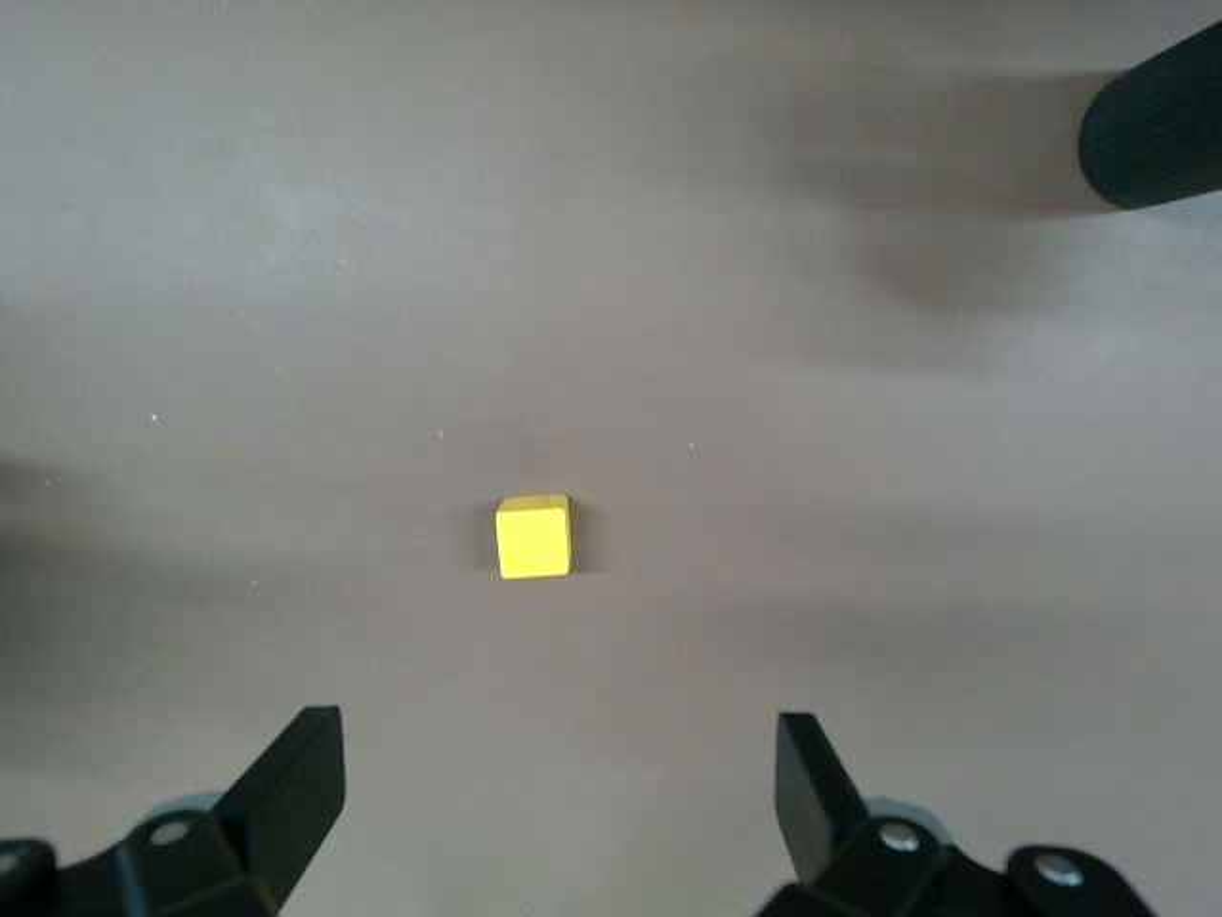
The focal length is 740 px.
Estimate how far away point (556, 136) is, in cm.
52.7
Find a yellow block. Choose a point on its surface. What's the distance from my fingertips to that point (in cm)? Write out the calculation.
Where the fingertips would meet: pixel (566, 730), depth ≈ 16.4 cm
Yellow block: pixel (531, 524), depth ≈ 52.4 cm
Forward = object depth − fingertip depth = 52.4 − 16.4 = 36.0 cm
Right of the fingertips ≈ -4.8 cm
Down from the fingertips ≈ -1.5 cm
Total distance = √(forward² + right² + down²) = √(36.0² + (-4.8)² + (-1.5)²) = 36.3 cm
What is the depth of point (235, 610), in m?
0.589
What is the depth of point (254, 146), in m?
0.529
